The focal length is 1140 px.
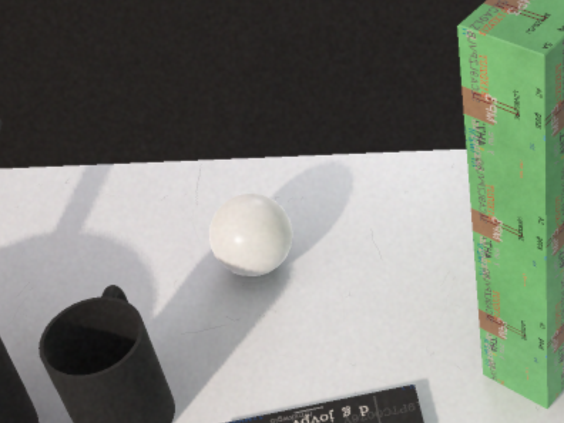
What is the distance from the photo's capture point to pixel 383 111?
2.075m

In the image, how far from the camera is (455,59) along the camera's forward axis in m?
2.152

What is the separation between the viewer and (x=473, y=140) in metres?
0.665

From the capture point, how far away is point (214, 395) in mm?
854

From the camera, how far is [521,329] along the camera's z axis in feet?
2.468

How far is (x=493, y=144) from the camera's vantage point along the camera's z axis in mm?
655

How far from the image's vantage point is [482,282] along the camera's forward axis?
2.463 ft

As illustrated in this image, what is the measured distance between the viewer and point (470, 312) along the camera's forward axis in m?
0.868

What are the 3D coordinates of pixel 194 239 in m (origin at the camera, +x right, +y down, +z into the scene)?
(-0.074, 0.024, 0.978)

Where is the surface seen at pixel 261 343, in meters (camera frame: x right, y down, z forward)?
(-0.016, 0.102, 0.882)

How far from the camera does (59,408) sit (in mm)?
871
